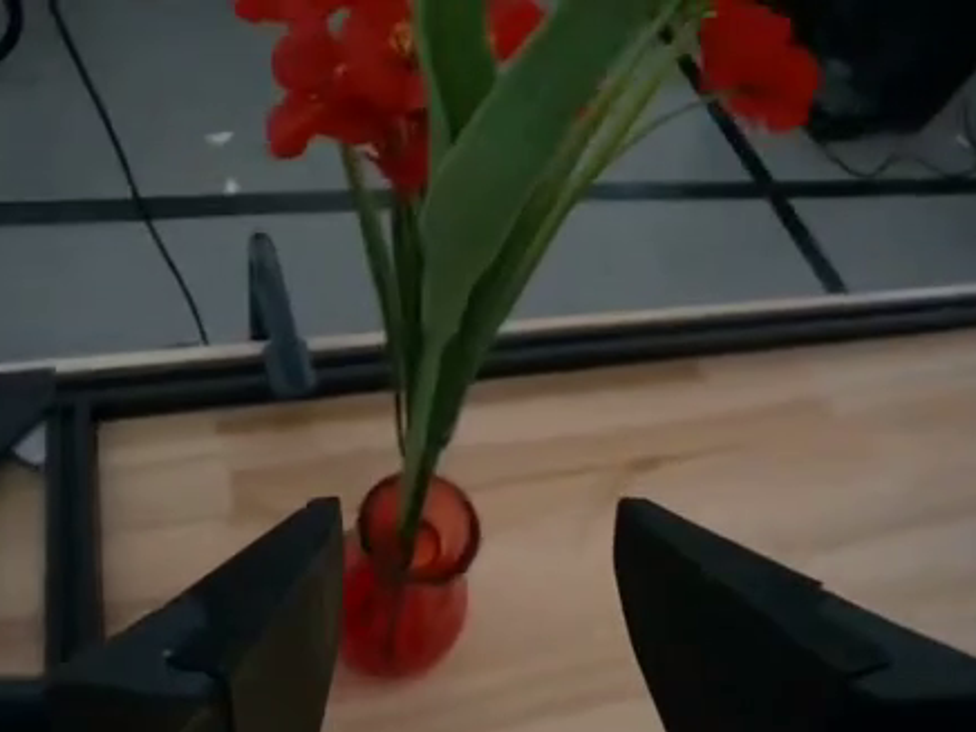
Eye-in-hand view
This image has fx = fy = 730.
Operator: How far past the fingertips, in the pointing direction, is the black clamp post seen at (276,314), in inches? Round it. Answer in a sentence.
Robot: The forward offset of the black clamp post seen at (276,314) from the gripper's fingertips along the tool axis is 11 inches.
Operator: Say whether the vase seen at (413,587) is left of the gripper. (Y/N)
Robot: Y
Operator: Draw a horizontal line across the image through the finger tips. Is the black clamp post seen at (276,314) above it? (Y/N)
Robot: Y.
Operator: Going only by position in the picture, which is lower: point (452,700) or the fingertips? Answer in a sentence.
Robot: Point (452,700) is lower in the picture.
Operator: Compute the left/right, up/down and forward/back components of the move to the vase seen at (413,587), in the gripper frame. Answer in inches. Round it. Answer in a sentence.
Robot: It's 1 inch left, 4 inches down and 5 inches forward in the gripper's frame.
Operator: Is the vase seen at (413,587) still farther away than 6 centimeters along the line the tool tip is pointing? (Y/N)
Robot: Y
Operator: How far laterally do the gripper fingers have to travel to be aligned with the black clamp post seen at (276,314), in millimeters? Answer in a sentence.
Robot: The off-center distance of the black clamp post seen at (276,314) from the gripper centerline is 84 millimeters left.
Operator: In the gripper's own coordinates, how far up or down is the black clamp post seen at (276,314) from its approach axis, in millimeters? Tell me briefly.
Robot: Move 26 millimeters down.
